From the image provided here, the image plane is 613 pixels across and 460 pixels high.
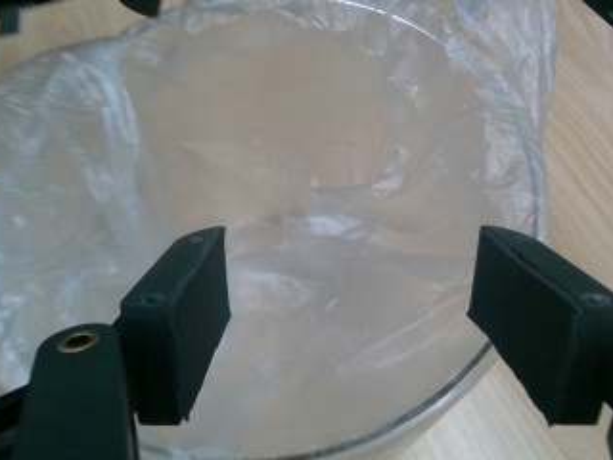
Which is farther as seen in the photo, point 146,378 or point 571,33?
point 571,33

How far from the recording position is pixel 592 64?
0.352 metres

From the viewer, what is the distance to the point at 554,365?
0.070m

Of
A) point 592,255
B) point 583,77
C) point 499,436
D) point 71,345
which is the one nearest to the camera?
point 71,345

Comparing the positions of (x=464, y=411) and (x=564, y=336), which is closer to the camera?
(x=564, y=336)

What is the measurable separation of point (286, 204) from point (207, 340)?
189 millimetres

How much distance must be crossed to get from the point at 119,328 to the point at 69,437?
2.2 cm

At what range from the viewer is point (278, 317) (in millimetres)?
255

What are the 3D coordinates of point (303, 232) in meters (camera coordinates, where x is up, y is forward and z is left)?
(-0.002, 0.270, 0.002)

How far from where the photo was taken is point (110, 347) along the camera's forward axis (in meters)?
0.064

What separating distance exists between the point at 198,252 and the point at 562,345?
69 mm

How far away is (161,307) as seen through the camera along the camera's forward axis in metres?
0.067

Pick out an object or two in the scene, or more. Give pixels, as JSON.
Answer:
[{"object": "lined bowl", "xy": [487, 361]}]

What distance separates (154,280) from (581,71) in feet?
1.335

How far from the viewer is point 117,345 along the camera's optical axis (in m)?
0.064

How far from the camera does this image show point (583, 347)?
2.61 inches

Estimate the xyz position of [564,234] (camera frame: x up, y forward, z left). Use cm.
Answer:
(-0.3, 28.0, -17.7)

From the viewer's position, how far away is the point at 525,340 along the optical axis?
7.9 cm
